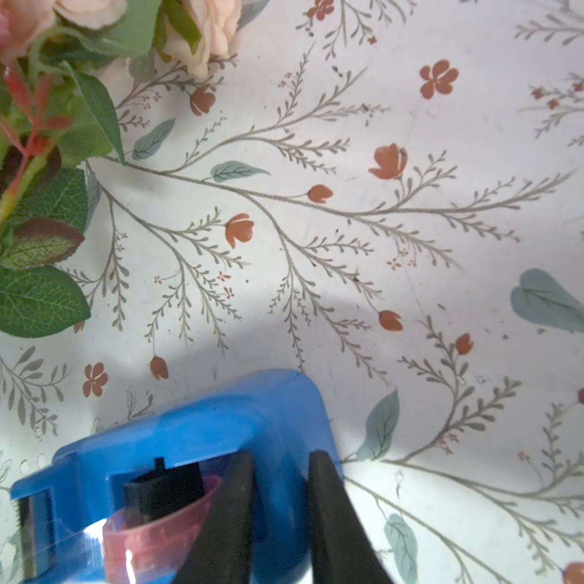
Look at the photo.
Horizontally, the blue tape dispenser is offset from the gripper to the left.
